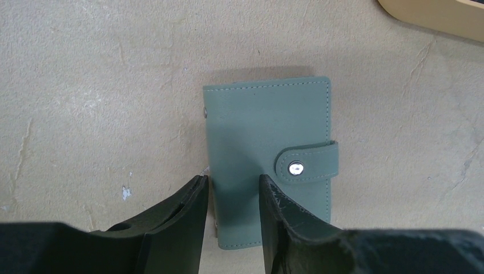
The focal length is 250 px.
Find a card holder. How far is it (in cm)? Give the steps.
Location: (269, 117)
Edge pixels: (210, 168), (338, 155)
Span in pixels = sqrt((338 - 210)**2 + (168 - 155)**2) = 129 px
Physical span ~ 7.9 cm
Depth = focal length * physical span / span in pixels = 250 * 7.9 / 129 = 15.3 cm
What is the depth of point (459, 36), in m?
0.18
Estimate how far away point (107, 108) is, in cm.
14.1
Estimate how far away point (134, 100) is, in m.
0.14
